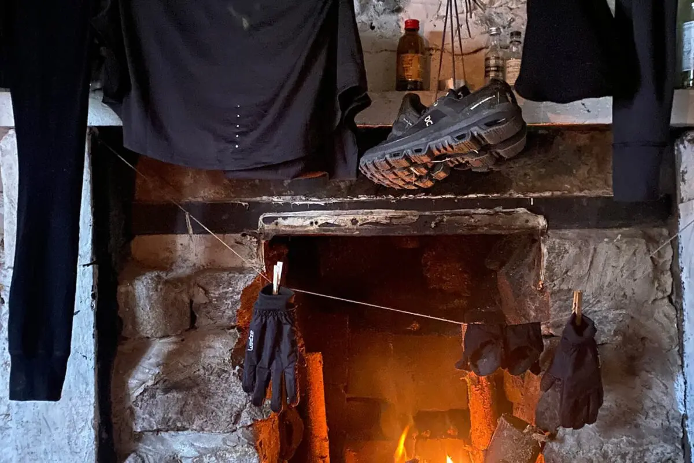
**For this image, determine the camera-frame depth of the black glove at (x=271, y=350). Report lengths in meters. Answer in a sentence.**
The estimated depth of the black glove at (x=271, y=350) from the camera is 1.51 metres.

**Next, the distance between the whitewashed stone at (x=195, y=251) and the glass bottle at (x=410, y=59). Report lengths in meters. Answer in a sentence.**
The direct distance between the whitewashed stone at (x=195, y=251) and the glass bottle at (x=410, y=59) works out to 0.59 metres.

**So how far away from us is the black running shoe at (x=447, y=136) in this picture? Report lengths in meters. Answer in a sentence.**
The camera sees the black running shoe at (x=447, y=136) at a depth of 1.28 metres.

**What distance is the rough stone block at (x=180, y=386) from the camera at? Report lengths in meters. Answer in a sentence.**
The depth of the rough stone block at (x=180, y=386) is 1.62 metres.

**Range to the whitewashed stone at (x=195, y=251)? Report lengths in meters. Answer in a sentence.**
The range from the camera to the whitewashed stone at (x=195, y=251) is 1.66 metres.

